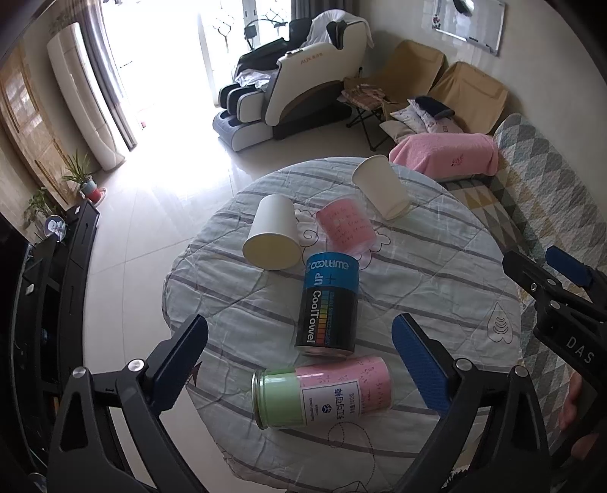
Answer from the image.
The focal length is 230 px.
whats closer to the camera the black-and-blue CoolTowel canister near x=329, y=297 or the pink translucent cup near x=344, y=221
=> Looking at the black-and-blue CoolTowel canister near x=329, y=297 and the pink translucent cup near x=344, y=221, what sits nearer the lens is the black-and-blue CoolTowel canister.
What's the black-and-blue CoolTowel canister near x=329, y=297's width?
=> The real width of the black-and-blue CoolTowel canister near x=329, y=297 is roughly 0.060 metres.
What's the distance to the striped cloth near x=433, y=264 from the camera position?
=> The distance from the camera to the striped cloth near x=433, y=264 is 0.312 metres.
